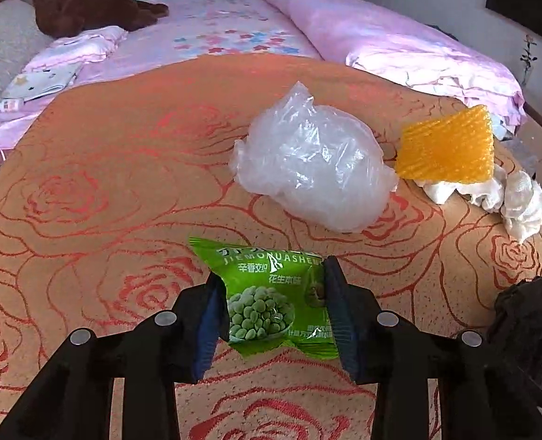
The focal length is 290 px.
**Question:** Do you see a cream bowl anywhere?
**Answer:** no

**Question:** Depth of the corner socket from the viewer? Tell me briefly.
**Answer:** I don't see any corner socket in this image.

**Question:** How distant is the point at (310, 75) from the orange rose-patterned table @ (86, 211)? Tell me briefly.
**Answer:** ~32.2 centimeters

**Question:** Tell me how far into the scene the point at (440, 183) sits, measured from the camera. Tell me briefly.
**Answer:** Looks like 19.3 centimeters.

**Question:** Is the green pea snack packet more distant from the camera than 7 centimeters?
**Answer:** yes

